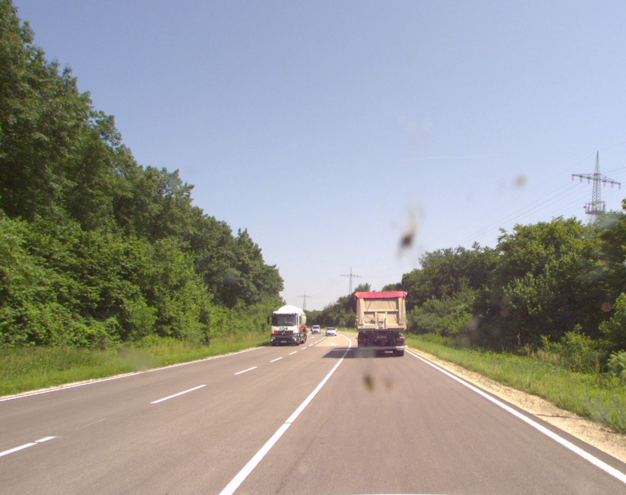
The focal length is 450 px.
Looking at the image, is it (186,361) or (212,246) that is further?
(212,246)

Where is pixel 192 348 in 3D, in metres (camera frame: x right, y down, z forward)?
(-8.45, 7.26, 32.98)

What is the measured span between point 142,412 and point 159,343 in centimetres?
2307

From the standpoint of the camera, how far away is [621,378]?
34.5 ft

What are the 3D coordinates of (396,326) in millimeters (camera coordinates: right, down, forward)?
(4169, 3790, 21230)

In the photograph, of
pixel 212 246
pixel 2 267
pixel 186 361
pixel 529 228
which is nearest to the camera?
pixel 2 267

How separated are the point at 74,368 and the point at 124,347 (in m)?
7.95

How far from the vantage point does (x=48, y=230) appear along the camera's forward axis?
88.9ft

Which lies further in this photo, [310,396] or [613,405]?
[310,396]

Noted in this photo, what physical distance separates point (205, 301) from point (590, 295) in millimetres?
28444

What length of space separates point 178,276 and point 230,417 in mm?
27673

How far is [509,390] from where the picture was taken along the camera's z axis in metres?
9.99

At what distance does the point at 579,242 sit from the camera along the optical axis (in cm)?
2608

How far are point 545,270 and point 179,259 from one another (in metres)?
25.0

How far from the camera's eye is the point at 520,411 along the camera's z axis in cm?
712

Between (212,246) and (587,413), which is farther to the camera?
(212,246)

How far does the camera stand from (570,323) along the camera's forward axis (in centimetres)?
2218

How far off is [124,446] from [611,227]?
74.9 ft

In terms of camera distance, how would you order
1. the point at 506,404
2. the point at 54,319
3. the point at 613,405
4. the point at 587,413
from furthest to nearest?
1. the point at 54,319
2. the point at 506,404
3. the point at 587,413
4. the point at 613,405

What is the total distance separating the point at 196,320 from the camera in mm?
36811

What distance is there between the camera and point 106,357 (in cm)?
2089

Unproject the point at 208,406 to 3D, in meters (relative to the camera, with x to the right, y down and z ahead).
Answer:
(-2.04, 3.14, 8.90)

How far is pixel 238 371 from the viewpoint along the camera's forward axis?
1644cm
